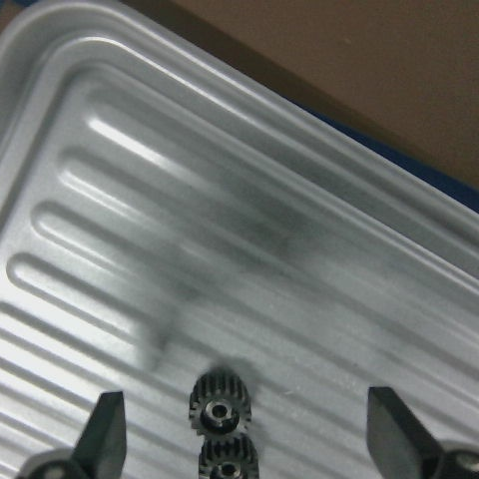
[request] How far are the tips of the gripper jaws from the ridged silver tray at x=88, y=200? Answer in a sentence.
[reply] It measures 9 cm.
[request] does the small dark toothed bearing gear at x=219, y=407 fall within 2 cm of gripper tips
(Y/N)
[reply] Y
